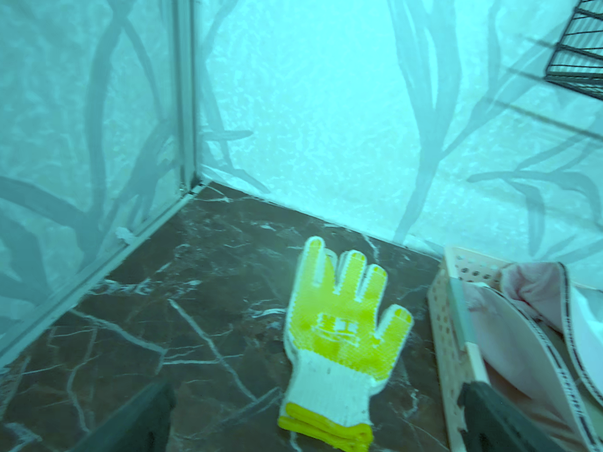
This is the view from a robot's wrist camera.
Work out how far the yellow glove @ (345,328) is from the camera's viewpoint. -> Close to 33.0 cm.
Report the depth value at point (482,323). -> Roughly 29.0 cm from the viewpoint.
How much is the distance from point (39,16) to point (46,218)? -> 18.1 cm
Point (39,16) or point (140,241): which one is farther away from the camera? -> Point (140,241).
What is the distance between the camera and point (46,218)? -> Point (46,218) sits about 33.9 cm away.
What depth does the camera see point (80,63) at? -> It's 32.5 cm away.
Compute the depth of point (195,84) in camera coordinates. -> Looks like 47.3 cm.
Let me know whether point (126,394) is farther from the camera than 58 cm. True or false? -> False
